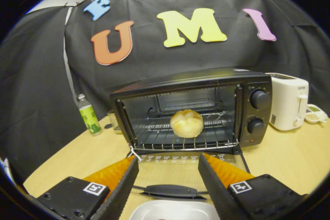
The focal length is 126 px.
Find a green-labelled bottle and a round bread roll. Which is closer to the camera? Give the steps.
Green-labelled bottle: pixel (89, 115), depth ≈ 43.5 cm
Round bread roll: pixel (186, 123), depth ≈ 22.3 cm
Compare the depths: 22.3 < 43.5
Closer: round bread roll
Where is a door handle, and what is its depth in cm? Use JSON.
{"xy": [171, 190], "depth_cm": 15.2}
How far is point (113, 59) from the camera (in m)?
0.61
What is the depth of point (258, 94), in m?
0.17
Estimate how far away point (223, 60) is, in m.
0.53
